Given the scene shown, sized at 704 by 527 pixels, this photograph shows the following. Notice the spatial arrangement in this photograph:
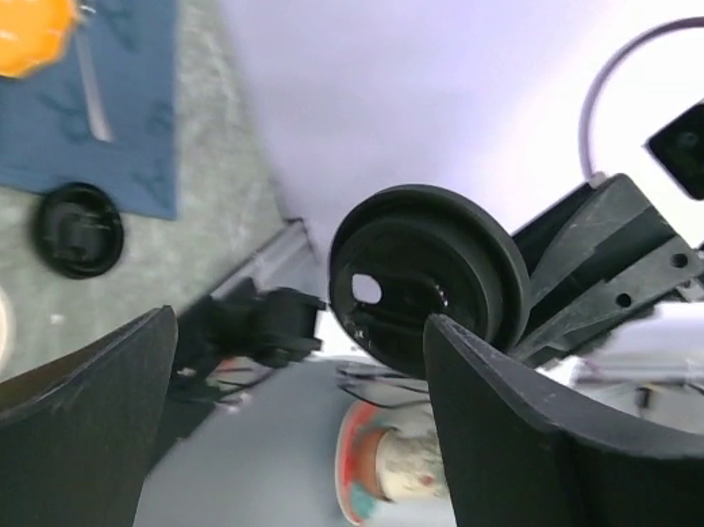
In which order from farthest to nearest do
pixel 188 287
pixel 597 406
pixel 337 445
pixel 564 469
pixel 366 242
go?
pixel 337 445
pixel 188 287
pixel 366 242
pixel 597 406
pixel 564 469

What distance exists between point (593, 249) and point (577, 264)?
0.012 m

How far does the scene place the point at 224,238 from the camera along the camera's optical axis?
0.715 meters

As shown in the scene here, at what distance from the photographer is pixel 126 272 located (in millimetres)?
554

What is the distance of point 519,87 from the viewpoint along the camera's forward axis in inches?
27.44

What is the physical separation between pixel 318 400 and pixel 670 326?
1.768 feet

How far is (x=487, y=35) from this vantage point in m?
0.681

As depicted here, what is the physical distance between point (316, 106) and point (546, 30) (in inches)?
12.99

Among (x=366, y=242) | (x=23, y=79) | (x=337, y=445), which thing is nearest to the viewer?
(x=366, y=242)

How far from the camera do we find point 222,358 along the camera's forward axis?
659 mm

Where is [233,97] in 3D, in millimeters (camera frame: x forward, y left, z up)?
(760, 174, 242)

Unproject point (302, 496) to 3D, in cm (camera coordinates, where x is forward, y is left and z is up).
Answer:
(82.3, 7.9, -36.4)

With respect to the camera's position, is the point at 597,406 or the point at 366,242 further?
the point at 366,242

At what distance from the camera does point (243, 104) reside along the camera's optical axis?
78.5 centimetres

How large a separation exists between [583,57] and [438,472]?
65.1 cm

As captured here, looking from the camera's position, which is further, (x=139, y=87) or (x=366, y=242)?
(x=139, y=87)

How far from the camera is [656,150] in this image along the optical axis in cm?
28.4

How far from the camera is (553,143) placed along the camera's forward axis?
716 mm

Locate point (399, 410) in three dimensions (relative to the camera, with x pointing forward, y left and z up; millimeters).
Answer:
(1005, -88, -275)

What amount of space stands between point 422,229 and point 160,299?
464mm

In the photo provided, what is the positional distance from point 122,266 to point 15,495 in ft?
1.706

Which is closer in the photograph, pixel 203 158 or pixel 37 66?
pixel 37 66

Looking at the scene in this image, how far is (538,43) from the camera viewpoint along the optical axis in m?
0.667
